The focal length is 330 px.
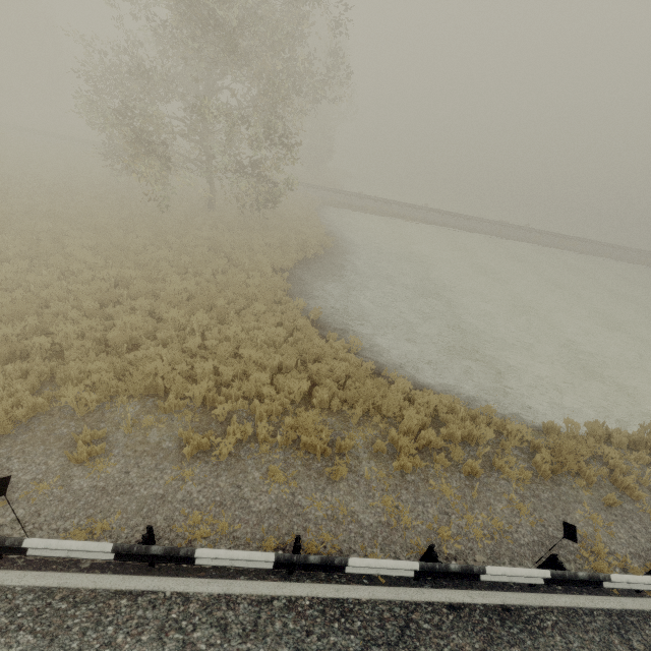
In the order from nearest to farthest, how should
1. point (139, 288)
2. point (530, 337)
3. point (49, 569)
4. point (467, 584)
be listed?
point (49, 569)
point (467, 584)
point (139, 288)
point (530, 337)

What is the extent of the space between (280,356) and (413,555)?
18.6 ft

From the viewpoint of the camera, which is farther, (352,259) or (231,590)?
(352,259)

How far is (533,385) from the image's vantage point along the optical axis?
1157cm

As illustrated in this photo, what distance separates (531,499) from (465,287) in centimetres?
1400

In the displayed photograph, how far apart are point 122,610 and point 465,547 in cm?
536

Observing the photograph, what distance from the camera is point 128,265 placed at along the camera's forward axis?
479 inches

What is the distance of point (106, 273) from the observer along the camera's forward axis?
36.1 feet

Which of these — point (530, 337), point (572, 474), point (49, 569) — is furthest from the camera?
point (530, 337)

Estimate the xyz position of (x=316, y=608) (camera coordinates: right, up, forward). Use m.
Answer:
(-0.12, -3.96, 4.55)

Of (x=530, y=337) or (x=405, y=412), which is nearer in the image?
(x=405, y=412)

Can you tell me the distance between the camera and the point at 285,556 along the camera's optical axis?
14.1ft

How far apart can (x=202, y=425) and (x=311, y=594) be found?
3.77 metres

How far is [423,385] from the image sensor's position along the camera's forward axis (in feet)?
32.9

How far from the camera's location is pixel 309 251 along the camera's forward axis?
17812 millimetres

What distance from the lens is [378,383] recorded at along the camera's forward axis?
8945mm

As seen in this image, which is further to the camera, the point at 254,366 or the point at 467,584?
the point at 254,366

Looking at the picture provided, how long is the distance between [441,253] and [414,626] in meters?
23.6

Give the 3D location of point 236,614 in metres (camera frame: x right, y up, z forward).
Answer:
(-1.18, -3.85, 4.33)

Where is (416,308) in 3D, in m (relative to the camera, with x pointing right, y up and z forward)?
(4.21, 0.78, 15.05)

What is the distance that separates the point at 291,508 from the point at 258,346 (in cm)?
493

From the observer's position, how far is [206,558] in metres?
4.28

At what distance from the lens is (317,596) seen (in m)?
4.68
